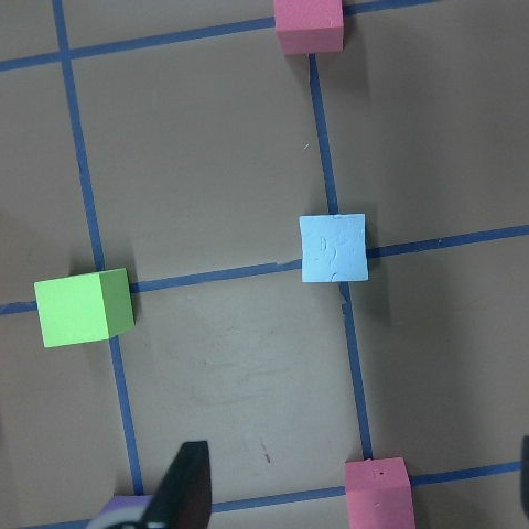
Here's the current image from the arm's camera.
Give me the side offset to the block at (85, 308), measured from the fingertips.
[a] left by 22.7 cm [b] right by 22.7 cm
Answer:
[a] left by 22.7 cm
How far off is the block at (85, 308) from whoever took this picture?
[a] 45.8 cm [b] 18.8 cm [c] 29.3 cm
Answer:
[a] 45.8 cm
